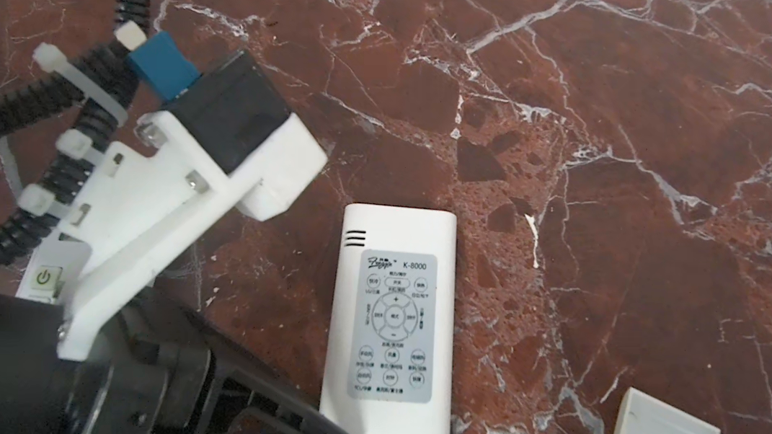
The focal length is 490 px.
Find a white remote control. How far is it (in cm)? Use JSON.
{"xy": [387, 377], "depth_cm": 20.6}
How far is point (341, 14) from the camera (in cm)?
31.0
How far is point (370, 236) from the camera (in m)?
0.231
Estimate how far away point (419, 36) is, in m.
0.303
